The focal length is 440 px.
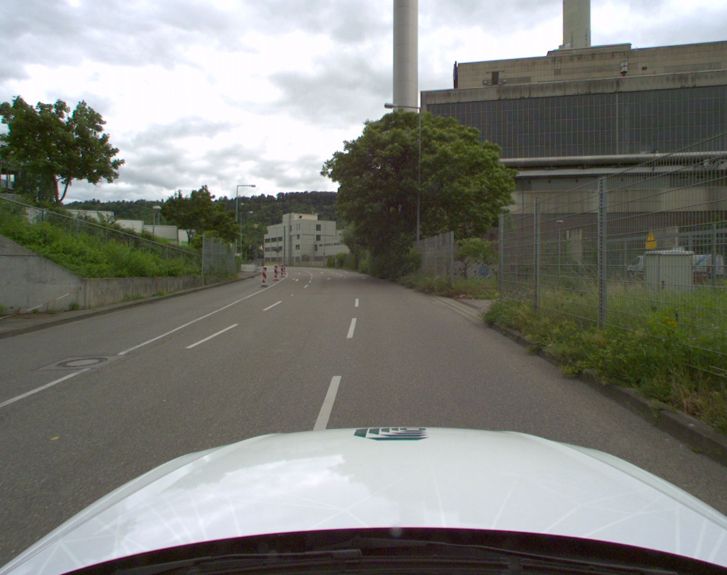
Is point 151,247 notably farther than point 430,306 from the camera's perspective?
Yes

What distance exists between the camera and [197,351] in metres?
8.28

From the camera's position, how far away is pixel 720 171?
12.5 ft

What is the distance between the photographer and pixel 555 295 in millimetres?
7660

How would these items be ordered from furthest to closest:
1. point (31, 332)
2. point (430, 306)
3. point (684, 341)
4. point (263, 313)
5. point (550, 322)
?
point (430, 306) → point (263, 313) → point (31, 332) → point (550, 322) → point (684, 341)

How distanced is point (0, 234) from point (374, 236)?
2662 cm

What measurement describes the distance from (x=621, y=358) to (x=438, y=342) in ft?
12.6

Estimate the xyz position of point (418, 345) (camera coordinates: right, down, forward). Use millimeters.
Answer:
(1021, 1033, 8021)

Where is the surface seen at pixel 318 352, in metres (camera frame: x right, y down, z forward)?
(-0.76, 1.10, 7.83)

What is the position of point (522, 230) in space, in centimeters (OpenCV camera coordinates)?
(348, -123, 930)

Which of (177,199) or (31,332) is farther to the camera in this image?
(177,199)

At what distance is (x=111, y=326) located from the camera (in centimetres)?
1215

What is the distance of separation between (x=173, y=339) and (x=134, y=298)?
9.65 meters

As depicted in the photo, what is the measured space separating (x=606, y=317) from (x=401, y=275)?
22083 mm

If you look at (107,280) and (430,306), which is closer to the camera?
(430,306)

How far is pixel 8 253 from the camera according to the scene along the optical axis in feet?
42.5

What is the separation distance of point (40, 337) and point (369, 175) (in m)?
20.6

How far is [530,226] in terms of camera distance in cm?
884

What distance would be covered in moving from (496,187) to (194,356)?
24891 millimetres

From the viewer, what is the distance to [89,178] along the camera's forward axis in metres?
21.4

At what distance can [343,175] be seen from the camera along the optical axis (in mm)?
32786

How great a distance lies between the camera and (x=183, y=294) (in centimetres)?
2240

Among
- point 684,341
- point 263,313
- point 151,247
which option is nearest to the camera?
point 684,341
